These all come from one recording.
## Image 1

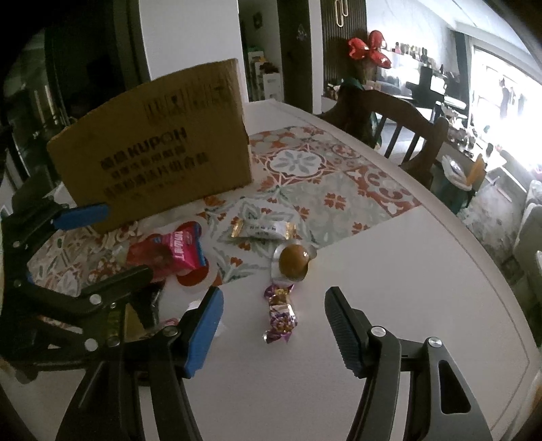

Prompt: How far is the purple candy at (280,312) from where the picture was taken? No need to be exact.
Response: 5 inches or so.

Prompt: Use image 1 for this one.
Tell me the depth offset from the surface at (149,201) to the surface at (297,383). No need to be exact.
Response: Depth difference is -4 inches.

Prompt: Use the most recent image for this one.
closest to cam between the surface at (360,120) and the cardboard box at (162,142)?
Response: Looks like the cardboard box at (162,142).

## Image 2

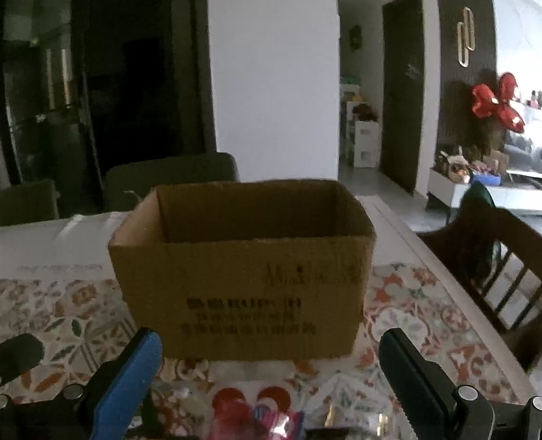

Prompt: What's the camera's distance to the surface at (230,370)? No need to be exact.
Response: The camera is 11 inches from the surface at (230,370).

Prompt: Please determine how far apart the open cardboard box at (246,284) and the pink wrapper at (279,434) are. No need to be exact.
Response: 5 inches

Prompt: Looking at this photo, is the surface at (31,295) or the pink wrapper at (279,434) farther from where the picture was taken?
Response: It's the surface at (31,295).

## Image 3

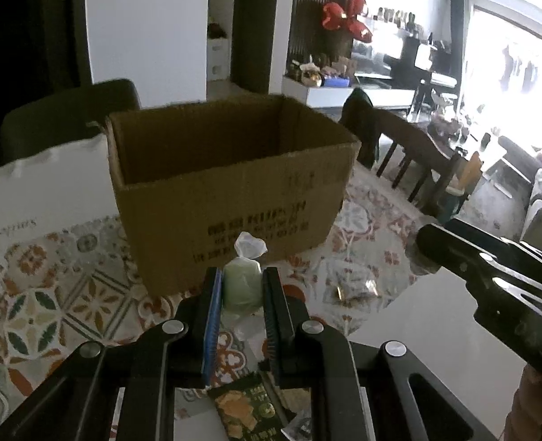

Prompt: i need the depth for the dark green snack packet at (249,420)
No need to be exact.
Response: Around 7 inches.

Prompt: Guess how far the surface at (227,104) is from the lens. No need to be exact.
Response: Looks like 12 inches.

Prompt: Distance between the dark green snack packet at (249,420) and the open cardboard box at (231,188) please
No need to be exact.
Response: Best guess: 8 inches.

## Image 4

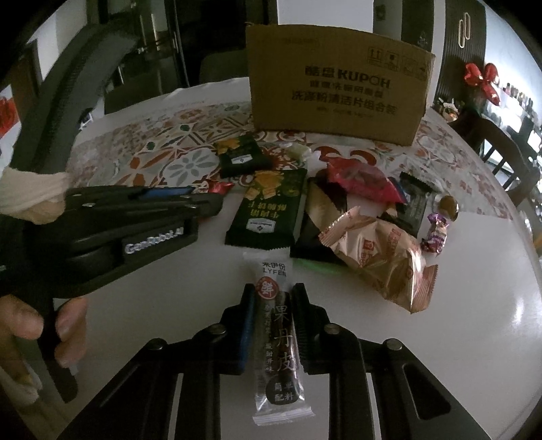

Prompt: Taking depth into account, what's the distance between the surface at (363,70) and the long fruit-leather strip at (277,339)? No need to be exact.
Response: My estimate is 11 inches.

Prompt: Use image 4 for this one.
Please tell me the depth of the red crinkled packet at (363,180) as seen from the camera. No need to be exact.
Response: The camera is 7 inches from the red crinkled packet at (363,180).

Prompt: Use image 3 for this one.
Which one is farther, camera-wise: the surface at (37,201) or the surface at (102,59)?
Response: It would be the surface at (102,59).

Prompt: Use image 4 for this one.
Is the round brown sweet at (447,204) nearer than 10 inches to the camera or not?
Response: Yes.

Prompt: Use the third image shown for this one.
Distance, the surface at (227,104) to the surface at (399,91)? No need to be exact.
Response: It comes to 135 inches.

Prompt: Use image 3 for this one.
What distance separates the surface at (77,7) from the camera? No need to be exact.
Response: Depth: 26 inches.

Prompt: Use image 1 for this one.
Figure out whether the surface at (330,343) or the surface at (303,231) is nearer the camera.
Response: The surface at (330,343) is the nearer one.

